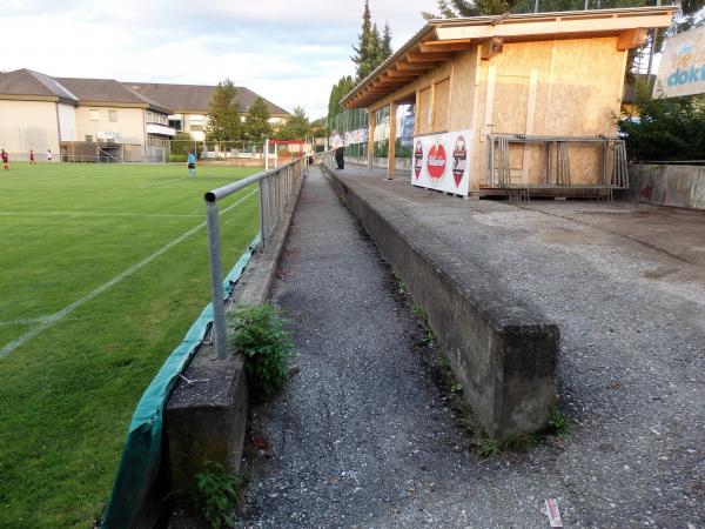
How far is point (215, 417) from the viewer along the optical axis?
2.57 m

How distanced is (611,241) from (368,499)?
5.71 metres

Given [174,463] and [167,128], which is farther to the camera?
[167,128]

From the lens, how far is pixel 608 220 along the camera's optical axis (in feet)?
29.7

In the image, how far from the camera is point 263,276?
569 cm

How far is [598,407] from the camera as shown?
3088 mm

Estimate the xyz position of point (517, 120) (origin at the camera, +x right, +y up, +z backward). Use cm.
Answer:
(368, 321, -1227)

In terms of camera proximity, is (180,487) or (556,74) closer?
(180,487)

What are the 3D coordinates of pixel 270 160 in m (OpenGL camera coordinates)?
(-6.70, 8.53, -45.12)

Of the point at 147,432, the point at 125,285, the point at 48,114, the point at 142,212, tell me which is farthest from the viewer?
the point at 48,114

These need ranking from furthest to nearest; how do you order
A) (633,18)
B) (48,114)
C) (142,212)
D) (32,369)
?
(48,114) > (142,212) > (633,18) > (32,369)

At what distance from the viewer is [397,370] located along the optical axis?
3.96 metres

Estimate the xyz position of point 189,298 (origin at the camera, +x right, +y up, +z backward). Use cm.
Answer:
(-182, -37, -614)

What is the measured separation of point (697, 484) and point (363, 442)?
5.23ft

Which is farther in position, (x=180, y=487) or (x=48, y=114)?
(x=48, y=114)

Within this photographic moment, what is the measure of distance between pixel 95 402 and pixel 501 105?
35.7 ft

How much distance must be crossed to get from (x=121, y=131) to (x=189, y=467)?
72911 mm

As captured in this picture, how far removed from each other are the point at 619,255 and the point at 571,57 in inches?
301

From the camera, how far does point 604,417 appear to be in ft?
9.82

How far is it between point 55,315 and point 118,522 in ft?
12.2

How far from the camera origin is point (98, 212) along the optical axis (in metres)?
13.8

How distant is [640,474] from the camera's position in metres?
2.55

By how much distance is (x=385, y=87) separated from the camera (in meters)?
21.0
